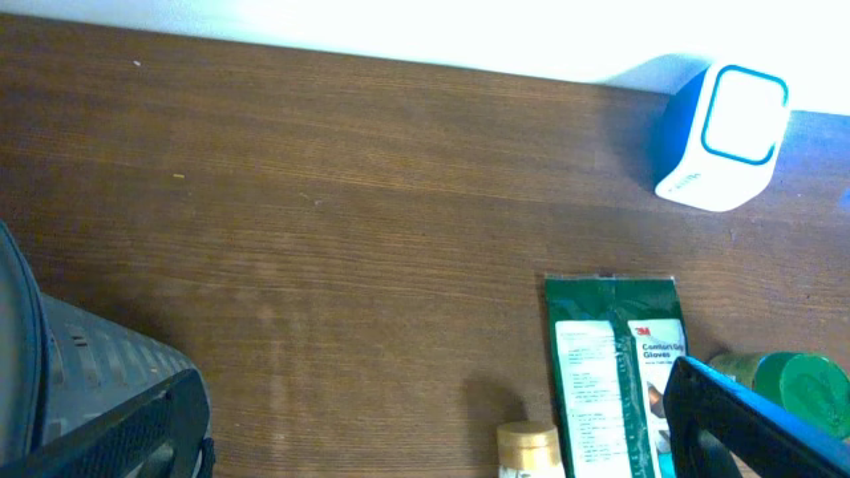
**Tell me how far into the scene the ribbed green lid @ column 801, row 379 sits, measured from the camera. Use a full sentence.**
From where the picture was taken, the ribbed green lid @ column 801, row 379 is about 32.9 centimetres away.

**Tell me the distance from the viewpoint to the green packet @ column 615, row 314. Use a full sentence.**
From the viewpoint of this photo, the green packet @ column 615, row 314 is 40.4 centimetres away.

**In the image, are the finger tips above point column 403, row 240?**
No.

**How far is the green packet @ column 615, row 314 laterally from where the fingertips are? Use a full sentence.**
The lateral move that lines the hand up with the green packet @ column 615, row 314 is 17.8 centimetres to the right.

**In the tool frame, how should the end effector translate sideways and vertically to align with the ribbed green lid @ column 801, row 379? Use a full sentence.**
Aligning the claw with the ribbed green lid @ column 801, row 379 in the gripper's own frame takes 28.9 centimetres to the right and 16.9 centimetres down.

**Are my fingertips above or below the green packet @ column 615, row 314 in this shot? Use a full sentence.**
The fingertips appear below the green packet @ column 615, row 314 in the shot.

